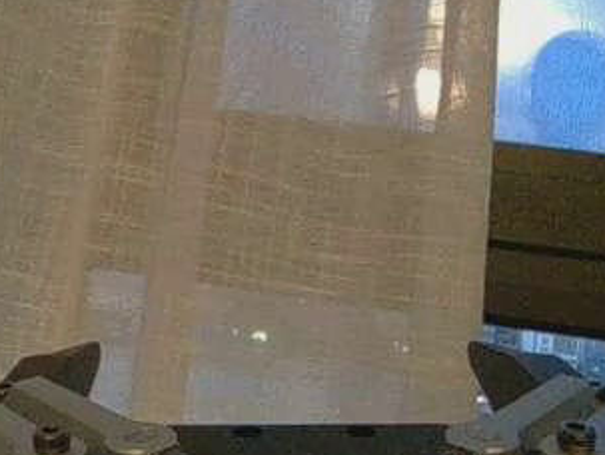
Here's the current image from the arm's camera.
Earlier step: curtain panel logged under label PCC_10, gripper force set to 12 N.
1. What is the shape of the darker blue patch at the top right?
Rounded, like a circle
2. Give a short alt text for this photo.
A gripper's open fingers in front of a thin curtain hanging by a window.
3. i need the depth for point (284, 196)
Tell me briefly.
From the viewpoint of this photo, point (284, 196) is 426 millimeters away.
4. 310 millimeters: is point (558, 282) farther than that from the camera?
Yes.
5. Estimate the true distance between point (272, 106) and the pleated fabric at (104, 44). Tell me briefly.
Point (272, 106) and the pleated fabric at (104, 44) are 99 millimeters apart.
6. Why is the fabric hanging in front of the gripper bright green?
The fabric isn't bright green; it is a beige or tan colour.
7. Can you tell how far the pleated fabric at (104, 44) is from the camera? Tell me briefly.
The pleated fabric at (104, 44) lies at roughly 425 millimeters from the camera.
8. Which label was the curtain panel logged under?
PCC_10
